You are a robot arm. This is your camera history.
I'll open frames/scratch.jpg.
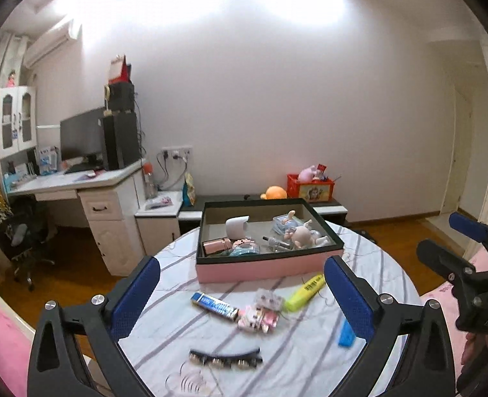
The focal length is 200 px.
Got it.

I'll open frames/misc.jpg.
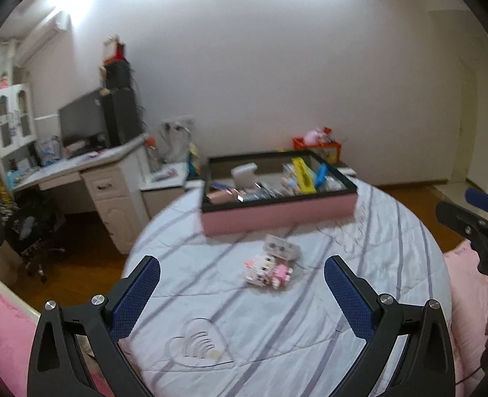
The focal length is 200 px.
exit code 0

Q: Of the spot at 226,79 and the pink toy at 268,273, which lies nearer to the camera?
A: The pink toy at 268,273.
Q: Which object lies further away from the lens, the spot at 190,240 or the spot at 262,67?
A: The spot at 262,67.
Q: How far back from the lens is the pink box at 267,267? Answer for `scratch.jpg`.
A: Approximately 13.2 inches.
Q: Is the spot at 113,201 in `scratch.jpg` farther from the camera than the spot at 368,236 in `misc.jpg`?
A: Yep.
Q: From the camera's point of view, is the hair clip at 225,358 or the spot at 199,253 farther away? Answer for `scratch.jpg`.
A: The spot at 199,253.
